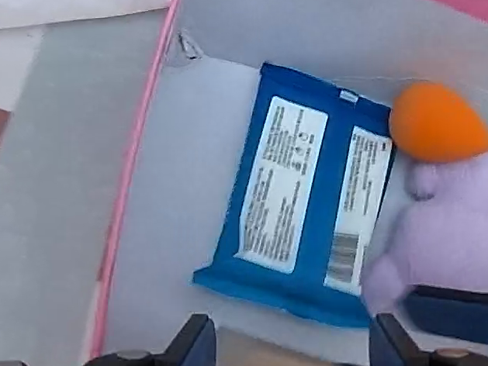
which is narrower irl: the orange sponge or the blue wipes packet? orange sponge
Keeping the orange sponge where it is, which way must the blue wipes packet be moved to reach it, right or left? right
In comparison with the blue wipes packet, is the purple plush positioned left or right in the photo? right
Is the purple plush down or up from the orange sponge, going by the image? down
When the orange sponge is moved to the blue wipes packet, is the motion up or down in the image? down
